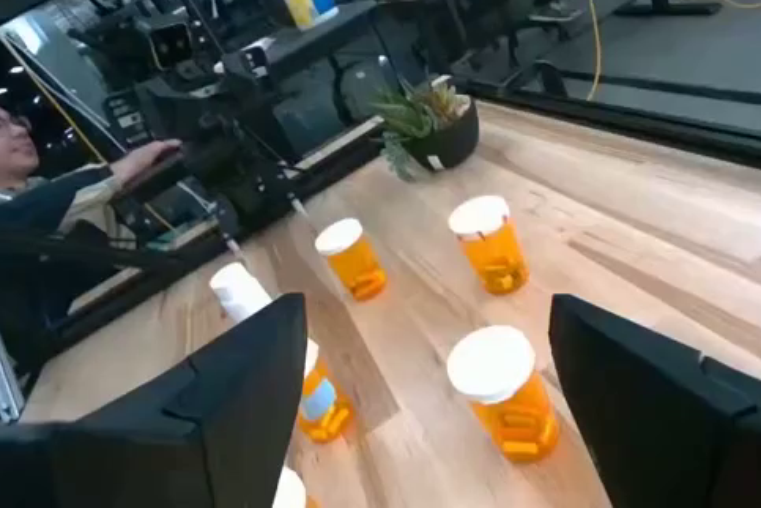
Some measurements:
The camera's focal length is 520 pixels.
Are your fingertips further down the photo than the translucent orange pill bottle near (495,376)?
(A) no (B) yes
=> A
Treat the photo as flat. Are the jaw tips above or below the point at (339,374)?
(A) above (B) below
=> A
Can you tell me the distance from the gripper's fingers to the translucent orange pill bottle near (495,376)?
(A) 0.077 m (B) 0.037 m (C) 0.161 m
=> C
